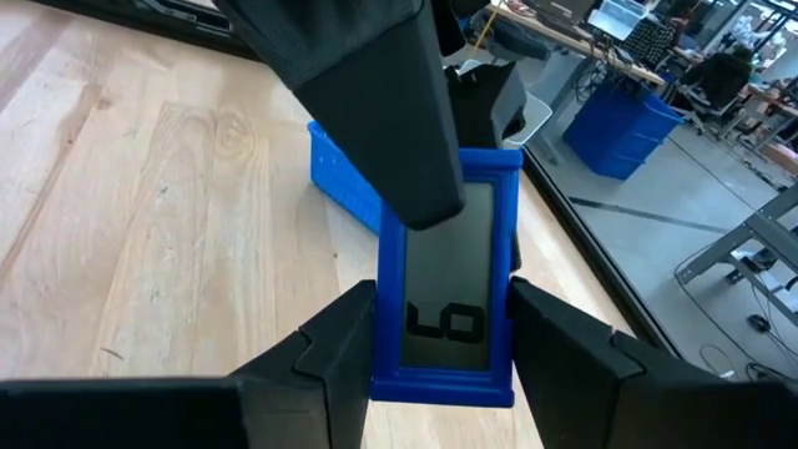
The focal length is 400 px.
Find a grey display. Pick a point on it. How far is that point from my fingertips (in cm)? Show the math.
Where the fingertips would meet: at (440, 293), depth: about 10.9 cm
Grey display: at (447, 256), depth: about 10.0 cm
Ahead = object depth - fingertip depth = 10.0 - 10.9 = -0.9 cm
Right of the fingertips: about 0.1 cm
Down from the fingertips: about -1.1 cm
Distance = sqrt(ahead^2 + right^2 + down^2) = sqrt((-0.9)^2 + 0.1^2 + (-1.1)^2) = 1.4 cm
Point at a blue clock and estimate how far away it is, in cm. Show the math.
Location: (442, 342)
Edges: (378, 273), (508, 278)
Span in pixels = sqrt((508 - 378)^2 + (278 - 273)^2) = 130 px
Actual span: about 3.2 cm
Distance = focal length * actual span / span in pixels = 400 * 3.2 / 130 = 9.8 cm
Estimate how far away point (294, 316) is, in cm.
26.4
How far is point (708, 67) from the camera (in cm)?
490.7
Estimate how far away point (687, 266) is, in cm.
242.3
